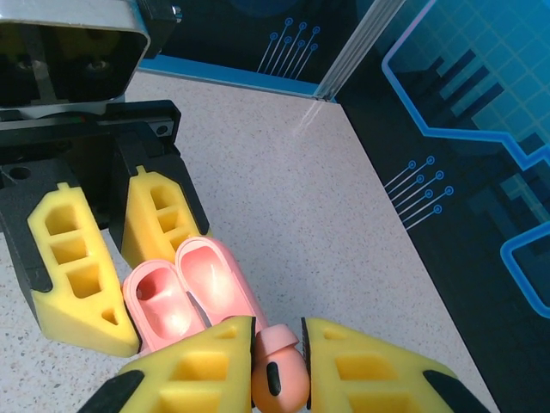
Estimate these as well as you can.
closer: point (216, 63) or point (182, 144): point (182, 144)
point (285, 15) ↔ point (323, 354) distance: 76cm
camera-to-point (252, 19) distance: 68cm
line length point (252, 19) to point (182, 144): 32cm
